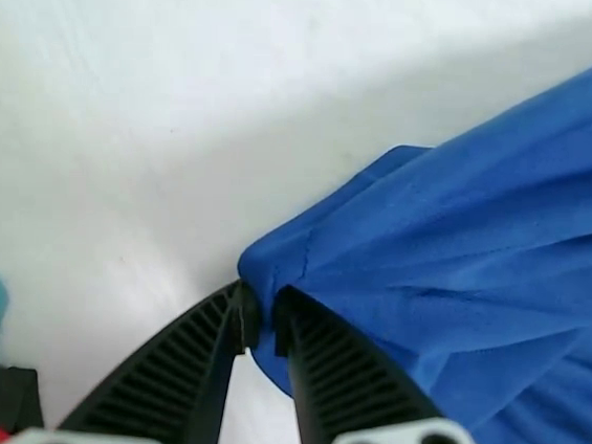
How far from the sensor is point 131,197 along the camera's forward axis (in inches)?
6.79

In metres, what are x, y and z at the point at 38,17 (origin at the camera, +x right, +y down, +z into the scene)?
(-0.085, -0.067, 0.155)

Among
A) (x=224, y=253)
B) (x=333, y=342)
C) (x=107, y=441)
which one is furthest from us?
(x=224, y=253)

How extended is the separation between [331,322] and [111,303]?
10.9 cm

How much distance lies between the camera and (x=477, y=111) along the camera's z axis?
16.0 centimetres

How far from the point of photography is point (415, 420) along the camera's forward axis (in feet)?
0.27

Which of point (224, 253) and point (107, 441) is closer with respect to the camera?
point (107, 441)

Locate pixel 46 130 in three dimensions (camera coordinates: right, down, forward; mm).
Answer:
(-88, -32, 166)

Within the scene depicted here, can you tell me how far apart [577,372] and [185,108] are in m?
0.16

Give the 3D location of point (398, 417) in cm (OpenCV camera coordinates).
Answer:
(1.8, 3.4, 8.3)

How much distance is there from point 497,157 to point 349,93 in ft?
0.17

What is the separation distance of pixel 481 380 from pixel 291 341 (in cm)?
8.8

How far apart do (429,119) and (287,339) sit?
0.293ft

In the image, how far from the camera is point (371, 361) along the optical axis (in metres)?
0.10

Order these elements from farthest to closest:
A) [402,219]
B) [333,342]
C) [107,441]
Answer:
[402,219]
[333,342]
[107,441]

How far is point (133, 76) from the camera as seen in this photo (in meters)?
0.16

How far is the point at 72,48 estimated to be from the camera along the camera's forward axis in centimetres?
15.7

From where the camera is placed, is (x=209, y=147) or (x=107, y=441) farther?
(x=209, y=147)

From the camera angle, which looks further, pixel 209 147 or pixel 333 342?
pixel 209 147

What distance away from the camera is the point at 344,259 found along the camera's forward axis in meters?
0.15

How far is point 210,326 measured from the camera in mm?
112

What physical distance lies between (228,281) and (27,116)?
9.2 cm

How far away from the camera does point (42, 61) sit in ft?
0.52
